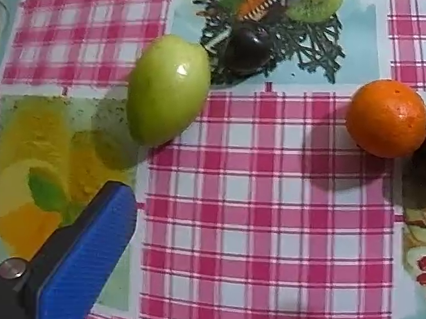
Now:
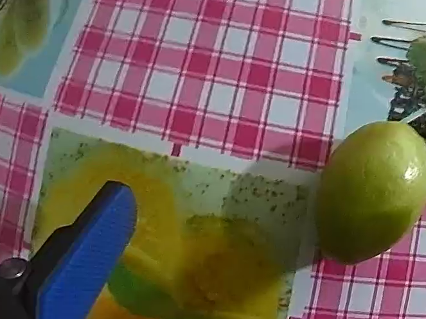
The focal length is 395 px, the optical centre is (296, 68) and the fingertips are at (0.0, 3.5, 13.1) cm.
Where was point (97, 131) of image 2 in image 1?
[24, 91]
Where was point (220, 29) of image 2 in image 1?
[92, 9]
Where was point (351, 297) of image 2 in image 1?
[178, 184]
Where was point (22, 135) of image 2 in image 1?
out of view
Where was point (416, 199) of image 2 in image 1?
[186, 87]
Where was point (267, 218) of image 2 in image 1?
[117, 127]
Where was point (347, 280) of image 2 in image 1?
[174, 170]
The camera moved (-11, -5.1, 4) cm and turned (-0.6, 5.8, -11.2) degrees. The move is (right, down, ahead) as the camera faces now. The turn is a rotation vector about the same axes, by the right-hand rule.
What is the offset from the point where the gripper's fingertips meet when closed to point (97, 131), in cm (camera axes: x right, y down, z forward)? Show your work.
Match in image 1: (24, 91)
Lens distortion: too large to triangulate
Estimated depth ~ 15.1 cm
Right of the camera ~ -8.5 cm
Down from the camera ~ 2.7 cm
From the fingertips = (right, down, depth) - fingertips = (-8.5, 2.7, 15.1) - (0.0, 3.5, 13.1) = (-8.5, -0.8, 2.0) cm
Between the fingers? no
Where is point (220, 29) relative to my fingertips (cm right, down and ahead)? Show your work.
Match in image 1: (92, 9)
Lens distortion: too large to triangulate
Estimated depth ~ 17.2 cm
Right of the camera = (x - centre x) * depth / focal length = (220 - 296) * 17.2 / 395 = -3.3 cm
Down from the camera = (y - centre y) * depth / focal length = (29 - 68) * 17.2 / 395 = -1.7 cm
From the fingertips = (right, down, depth) - fingertips = (-3.3, -1.7, 17.2) - (0.0, 3.5, 13.1) = (-3.3, -5.2, 4.1) cm
Between the fingers? no
